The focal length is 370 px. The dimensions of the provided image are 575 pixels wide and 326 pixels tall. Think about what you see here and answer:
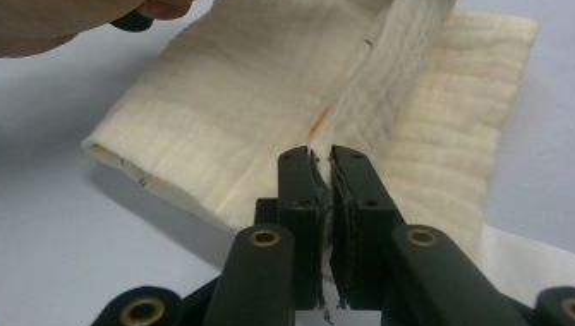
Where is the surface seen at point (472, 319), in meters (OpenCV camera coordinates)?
(0.025, 0.021, 0.050)

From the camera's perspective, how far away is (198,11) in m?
0.232

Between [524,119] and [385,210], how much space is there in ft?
0.407

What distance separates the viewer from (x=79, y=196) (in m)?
0.163

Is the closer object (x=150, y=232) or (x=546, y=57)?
(x=150, y=232)

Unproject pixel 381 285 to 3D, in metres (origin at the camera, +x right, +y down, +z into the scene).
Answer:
(0.019, 0.025, 0.076)

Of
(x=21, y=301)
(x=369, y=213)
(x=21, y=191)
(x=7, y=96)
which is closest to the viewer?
(x=369, y=213)

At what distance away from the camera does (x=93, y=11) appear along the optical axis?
0.132 meters

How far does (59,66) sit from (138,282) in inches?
5.77

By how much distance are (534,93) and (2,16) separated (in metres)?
0.217

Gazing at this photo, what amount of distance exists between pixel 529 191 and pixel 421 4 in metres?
0.083

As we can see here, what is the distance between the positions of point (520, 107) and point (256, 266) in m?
0.155

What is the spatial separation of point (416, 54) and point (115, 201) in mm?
135

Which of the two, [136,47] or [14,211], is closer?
[14,211]

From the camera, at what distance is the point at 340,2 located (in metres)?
0.154

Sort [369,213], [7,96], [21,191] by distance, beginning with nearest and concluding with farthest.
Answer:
[369,213]
[21,191]
[7,96]

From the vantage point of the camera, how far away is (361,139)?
0.360 feet

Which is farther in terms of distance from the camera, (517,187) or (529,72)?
(529,72)

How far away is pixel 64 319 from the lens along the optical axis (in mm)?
134

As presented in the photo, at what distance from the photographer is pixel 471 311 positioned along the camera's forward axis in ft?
0.170

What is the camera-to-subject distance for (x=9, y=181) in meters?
0.171

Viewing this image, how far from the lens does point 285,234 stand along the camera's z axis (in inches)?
2.83

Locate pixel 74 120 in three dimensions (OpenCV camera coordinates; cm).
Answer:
(-10.8, -2.1, 18.8)
